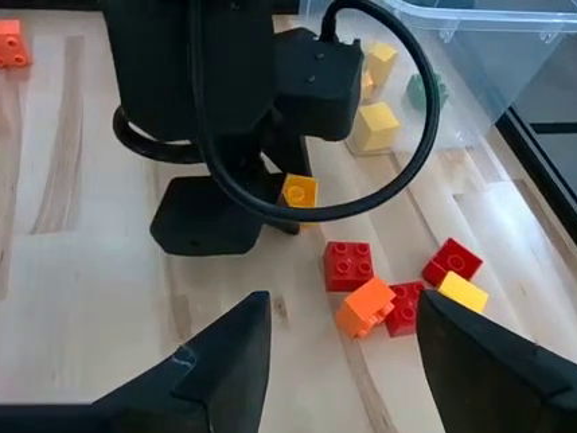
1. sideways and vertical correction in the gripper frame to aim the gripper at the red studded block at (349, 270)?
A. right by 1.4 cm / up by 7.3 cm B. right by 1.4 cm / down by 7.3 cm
B
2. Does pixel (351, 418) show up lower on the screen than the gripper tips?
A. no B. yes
B
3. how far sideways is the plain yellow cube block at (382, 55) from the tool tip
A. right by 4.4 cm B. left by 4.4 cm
A
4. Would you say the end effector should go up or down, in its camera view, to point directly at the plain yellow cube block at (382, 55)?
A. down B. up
B
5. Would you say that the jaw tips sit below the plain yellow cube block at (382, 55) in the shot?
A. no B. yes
B
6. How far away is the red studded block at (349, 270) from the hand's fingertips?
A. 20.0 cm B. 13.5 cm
A
